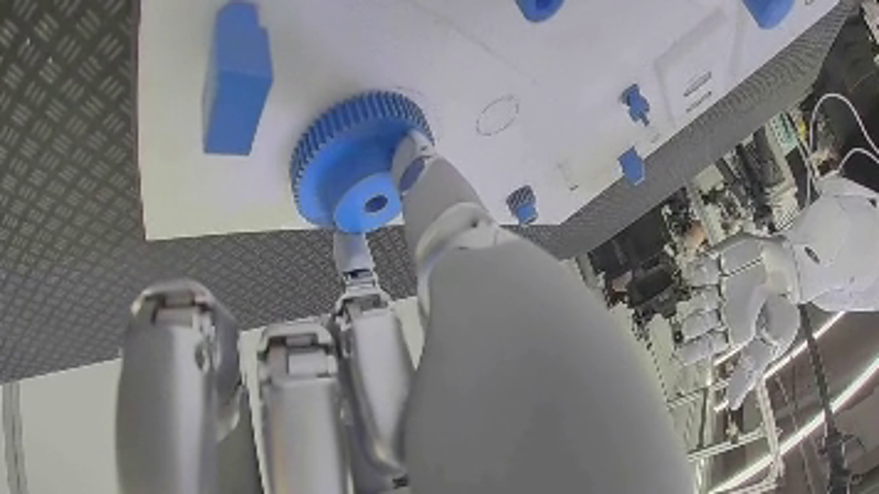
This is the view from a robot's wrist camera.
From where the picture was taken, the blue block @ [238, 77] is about 2.1 inches away.
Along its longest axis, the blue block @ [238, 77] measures 1.2 inches.
